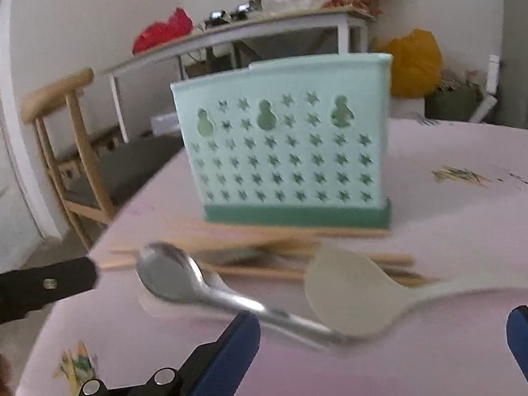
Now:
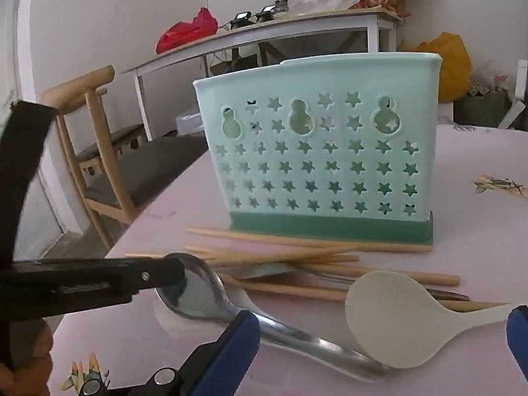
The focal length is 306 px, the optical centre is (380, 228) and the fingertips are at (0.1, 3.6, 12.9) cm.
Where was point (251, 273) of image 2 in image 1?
[224, 259]
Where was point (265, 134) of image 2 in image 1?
[235, 132]
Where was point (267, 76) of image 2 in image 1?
[235, 79]
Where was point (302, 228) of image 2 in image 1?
[269, 217]
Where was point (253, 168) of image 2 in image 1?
[225, 163]
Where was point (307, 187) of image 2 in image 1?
[274, 180]
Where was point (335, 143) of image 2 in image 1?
[298, 139]
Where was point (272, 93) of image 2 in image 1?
[240, 94]
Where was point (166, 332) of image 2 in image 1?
[149, 315]
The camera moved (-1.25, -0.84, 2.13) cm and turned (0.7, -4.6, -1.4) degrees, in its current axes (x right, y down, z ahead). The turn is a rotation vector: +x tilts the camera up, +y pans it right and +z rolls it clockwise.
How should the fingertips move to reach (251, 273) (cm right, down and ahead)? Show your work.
Match in image 1: (224, 259)
Lens distortion: large, but it mostly cancels out here
Without the rotation = (224, 259) rotated by (-0.7, 4.6, 1.4) degrees = (253, 258)
Shift in y = 258 - 273 = -15 px
Pixels from centre = 258 - 228 = 30 px
Depth = (focal length * move down - pixels from centre * move ahead) / shift = (306 * (-0.84) - 30 * 2.13) / (-15) = (-257.04 - 63.9) / (-15) = -320.94 / (-15) = 21.4 cm
Right of the camera ~ -9.7 cm
Down from the camera ~ 3.4 cm
From the fingertips = (right, down, depth) - fingertips = (-9.7, 3.4, 21.4) - (0.1, 3.6, 12.9) = (-9.8, -0.2, 8.5) cm
Would closing now pinch that exact spot? no
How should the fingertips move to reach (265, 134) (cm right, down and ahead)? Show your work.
Match in image 1: (235, 132)
Lens distortion: too large to triangulate
Depth ~ 20.2 cm
Right of the camera ~ -8.3 cm
Down from the camera ~ -6.7 cm
From the fingertips = (right, down, depth) - fingertips = (-8.3, -6.7, 20.2) - (0.1, 3.6, 12.9) = (-8.4, -10.3, 7.3) cm
Would closing now pinch that exact spot? no
